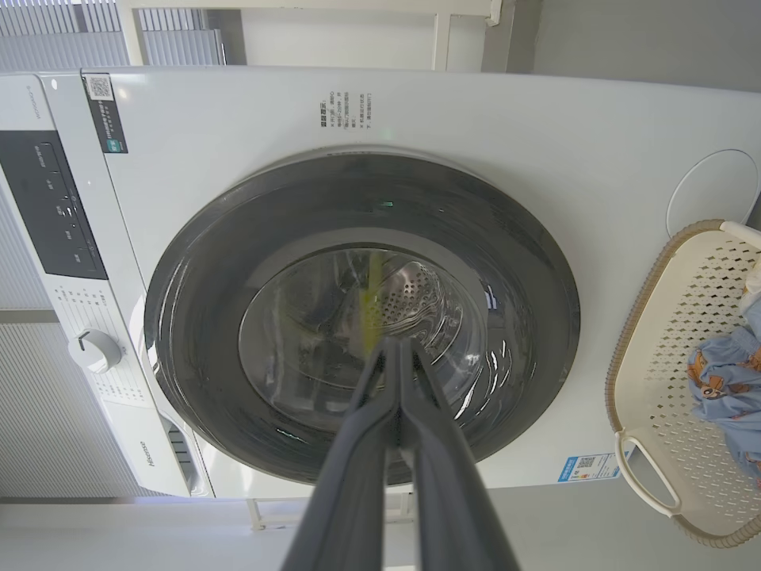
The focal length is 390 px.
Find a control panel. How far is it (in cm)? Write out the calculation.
Position in the image: (47, 206)
Edges: (22, 130), (73, 277)
Apparent size = sqrt((73 - 22)^2 + (277 - 130)^2) = 156 px
Actual size: about 14.7 cm
Distance = focal length * actual size / apparent size = 390 * 14.7 / 156 = 36.8 cm
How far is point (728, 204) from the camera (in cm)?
41.4
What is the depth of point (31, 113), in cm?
33.4
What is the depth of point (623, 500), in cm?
66.7
